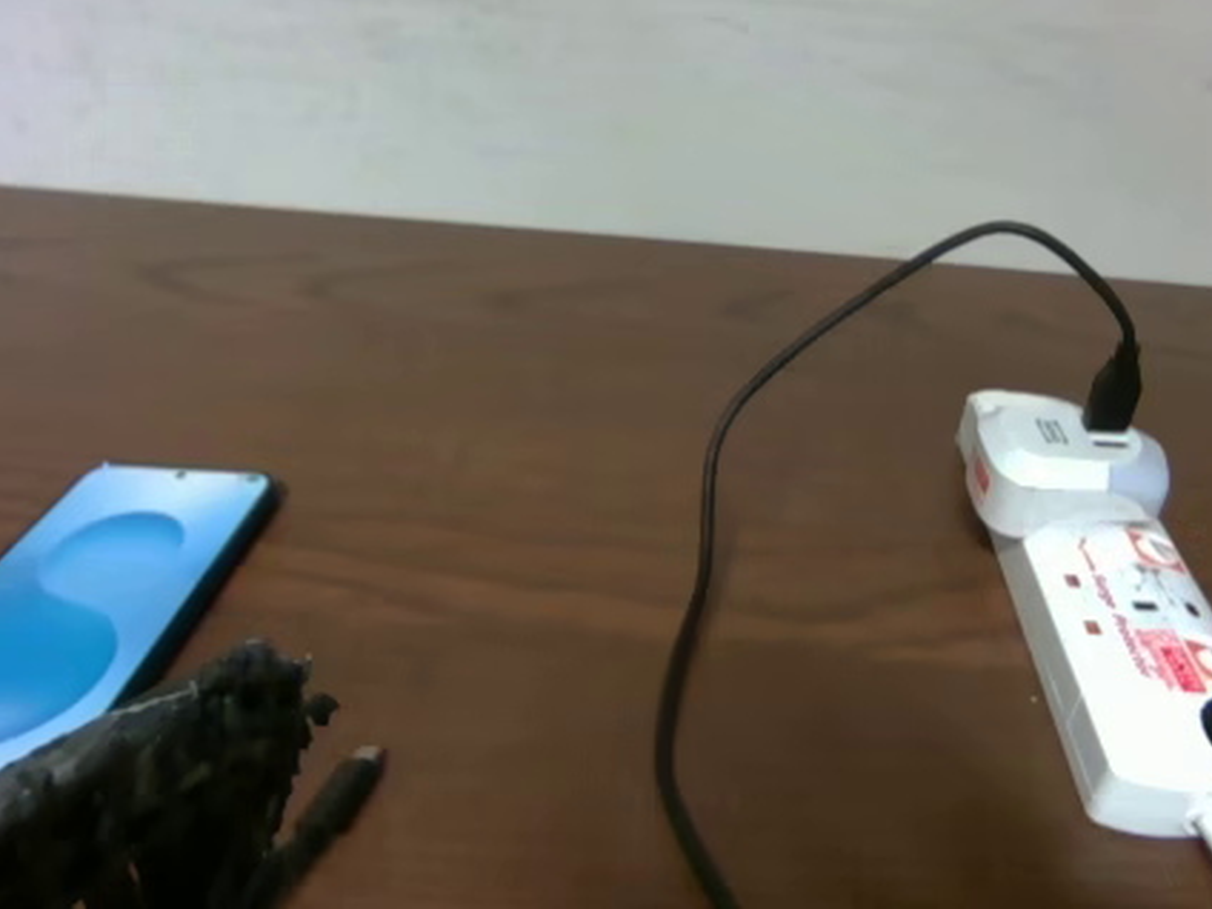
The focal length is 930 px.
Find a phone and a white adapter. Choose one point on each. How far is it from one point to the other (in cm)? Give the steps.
Phone: at (58, 636), depth ≈ 28.6 cm
White adapter: at (1070, 484), depth ≈ 34.3 cm
Gap in the image plane ≈ 33.7 cm
Depth gap = 34.3 - 28.6 = 5.7 cm
Total distance = √(gap in the image plane² + depth gap²) = √(33.7² + 5.7²) = 34.2 cm
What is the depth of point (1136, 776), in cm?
26.2
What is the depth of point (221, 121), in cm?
57.2
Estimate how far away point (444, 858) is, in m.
0.24
